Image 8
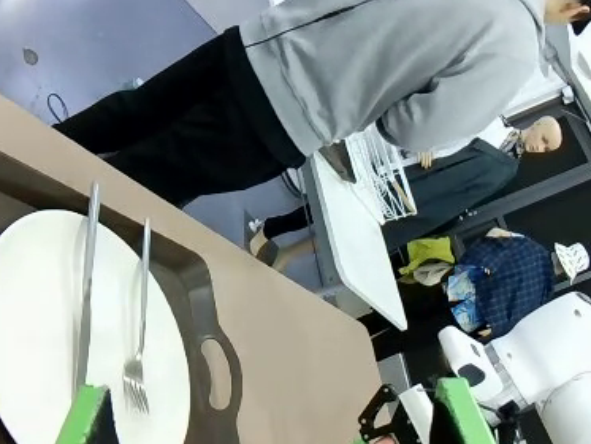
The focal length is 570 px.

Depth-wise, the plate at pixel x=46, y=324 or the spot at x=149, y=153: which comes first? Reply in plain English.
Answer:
Going with the plate at pixel x=46, y=324.
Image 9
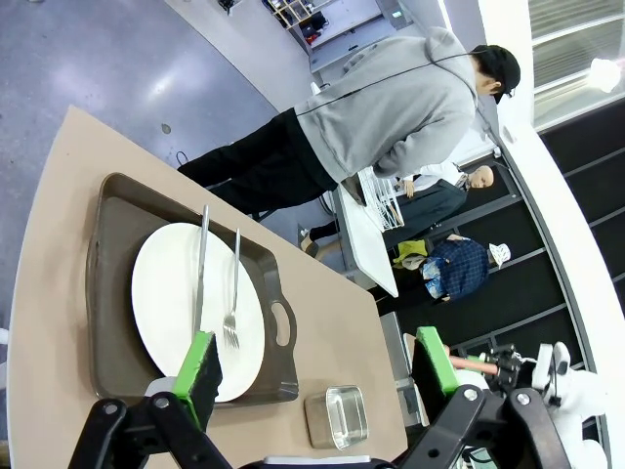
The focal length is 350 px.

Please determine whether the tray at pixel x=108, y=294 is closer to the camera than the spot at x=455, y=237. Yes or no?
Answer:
yes
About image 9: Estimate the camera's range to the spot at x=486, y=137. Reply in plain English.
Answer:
About 4.38 m from the camera.
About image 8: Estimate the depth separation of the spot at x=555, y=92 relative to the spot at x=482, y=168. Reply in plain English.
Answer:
Looks like 2.14 m.
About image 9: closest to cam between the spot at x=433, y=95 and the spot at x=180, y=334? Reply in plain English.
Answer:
It's the spot at x=180, y=334.
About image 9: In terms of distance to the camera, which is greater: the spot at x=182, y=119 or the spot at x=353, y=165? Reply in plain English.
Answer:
The spot at x=182, y=119 is further away.
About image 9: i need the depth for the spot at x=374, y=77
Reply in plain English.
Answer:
I'd say 1.02 m.
